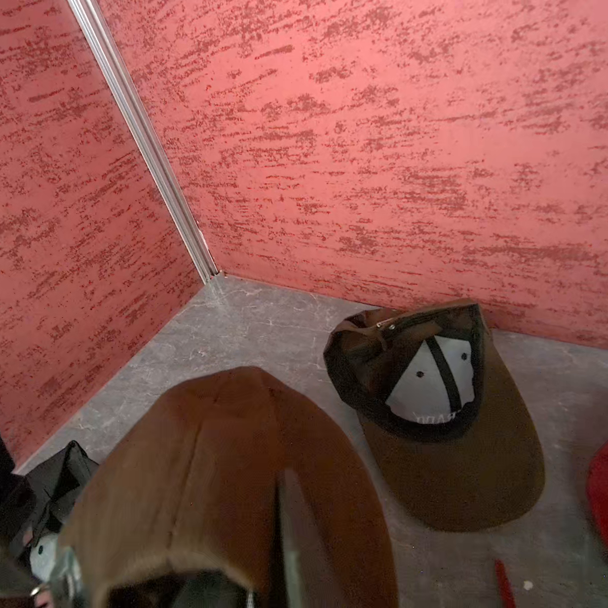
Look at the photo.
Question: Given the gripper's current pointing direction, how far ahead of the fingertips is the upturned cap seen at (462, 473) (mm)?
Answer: About 171 mm

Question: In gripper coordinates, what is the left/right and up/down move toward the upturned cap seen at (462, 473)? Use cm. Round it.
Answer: Right 20 cm and down 21 cm

